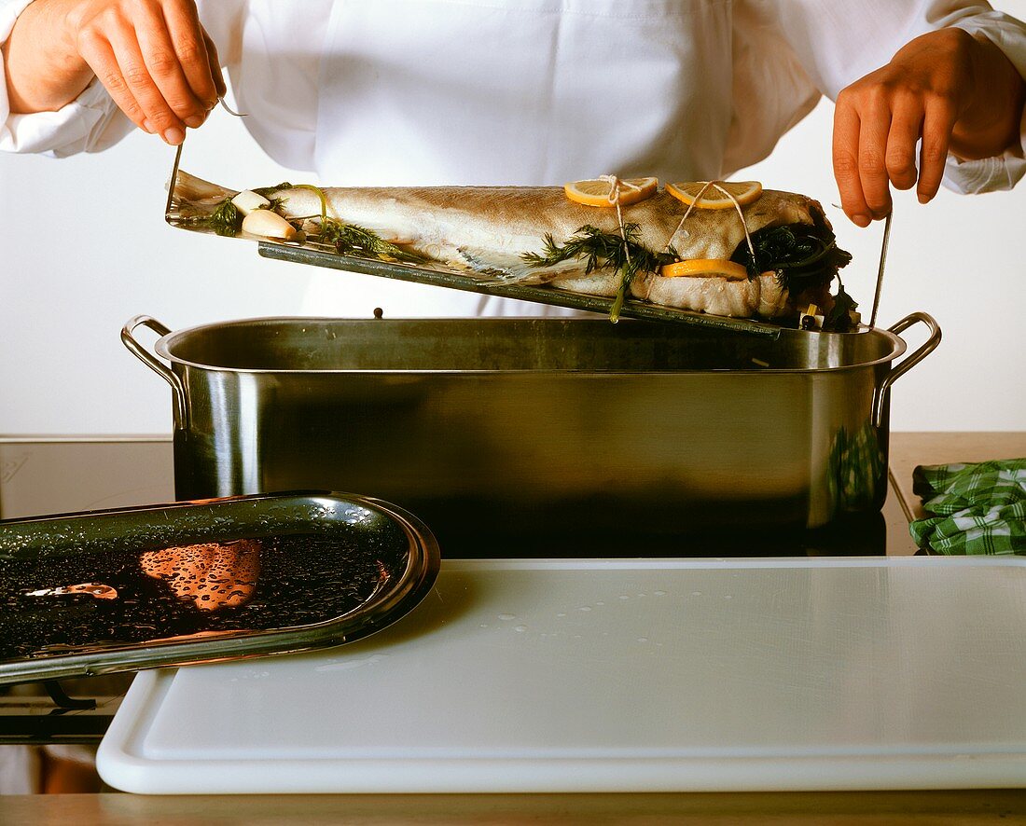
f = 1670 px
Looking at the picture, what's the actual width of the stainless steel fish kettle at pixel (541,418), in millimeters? around 132 millimeters
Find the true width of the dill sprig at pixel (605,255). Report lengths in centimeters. around 5.7 centimeters
